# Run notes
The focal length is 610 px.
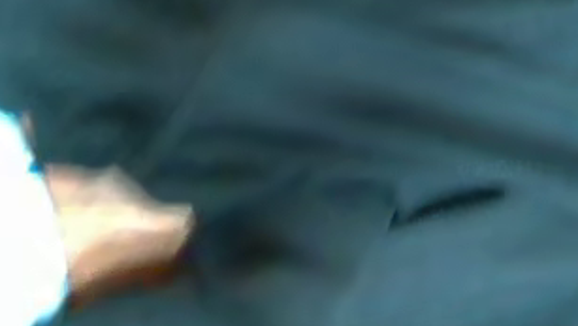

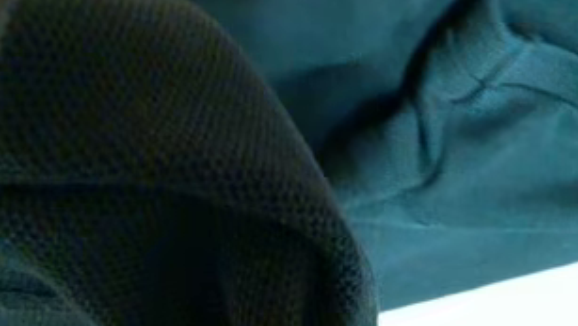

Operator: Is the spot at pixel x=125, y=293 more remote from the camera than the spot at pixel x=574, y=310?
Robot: No.
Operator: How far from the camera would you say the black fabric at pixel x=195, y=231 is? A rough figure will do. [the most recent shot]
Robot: Around 8 cm.
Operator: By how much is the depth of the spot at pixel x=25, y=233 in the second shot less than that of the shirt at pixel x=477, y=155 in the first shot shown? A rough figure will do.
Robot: 21 cm.
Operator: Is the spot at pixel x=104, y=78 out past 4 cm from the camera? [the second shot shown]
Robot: Yes.
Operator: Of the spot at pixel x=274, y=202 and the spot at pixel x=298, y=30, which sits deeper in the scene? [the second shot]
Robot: The spot at pixel x=298, y=30.
